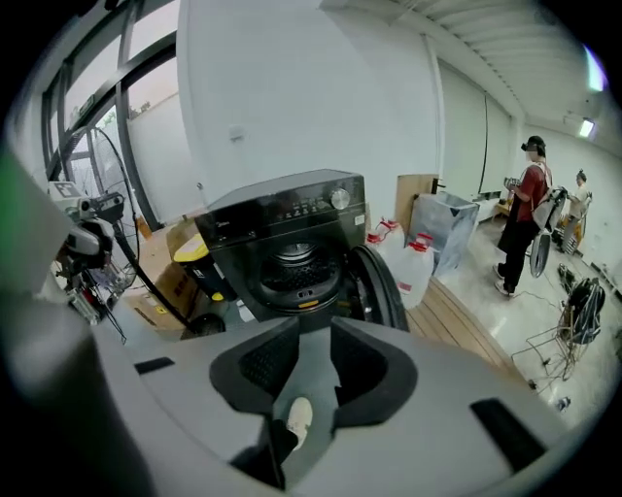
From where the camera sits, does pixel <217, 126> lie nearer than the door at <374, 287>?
No.
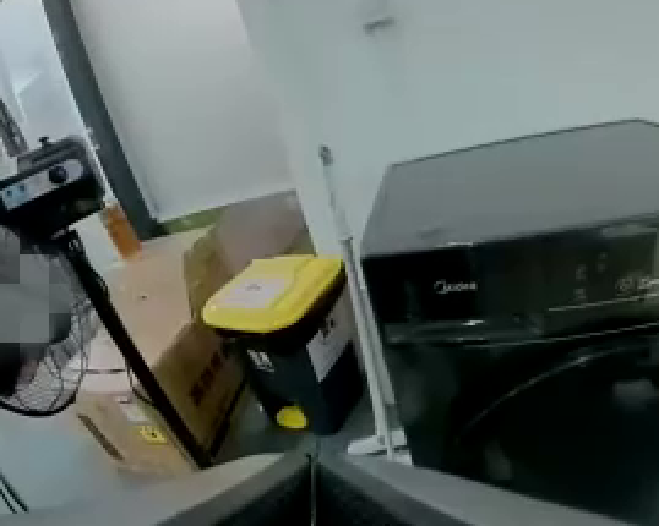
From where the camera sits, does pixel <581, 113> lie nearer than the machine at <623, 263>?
No.
